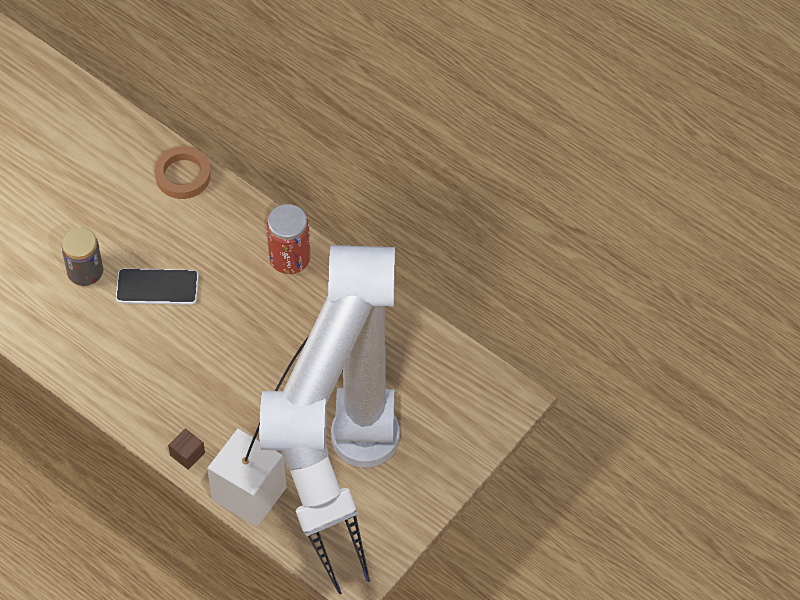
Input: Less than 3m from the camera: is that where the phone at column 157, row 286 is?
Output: No
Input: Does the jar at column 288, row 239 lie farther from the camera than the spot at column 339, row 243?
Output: No
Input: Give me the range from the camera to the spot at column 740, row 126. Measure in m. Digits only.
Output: 5.78
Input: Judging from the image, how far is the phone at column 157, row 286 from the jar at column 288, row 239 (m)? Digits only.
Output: 0.29
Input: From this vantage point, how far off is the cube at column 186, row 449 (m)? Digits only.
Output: 4.46
